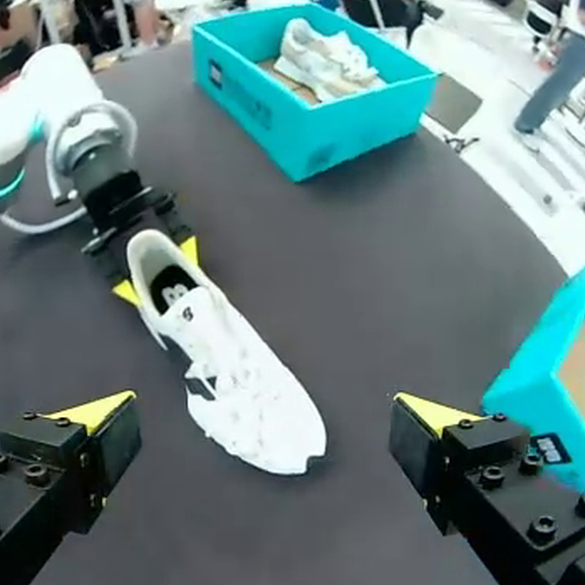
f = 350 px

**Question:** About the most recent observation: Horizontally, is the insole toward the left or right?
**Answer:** Left

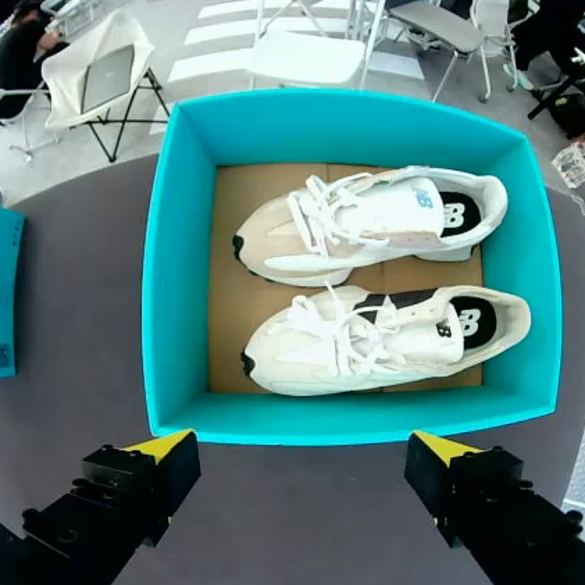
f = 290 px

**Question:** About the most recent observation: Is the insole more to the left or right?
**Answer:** Right

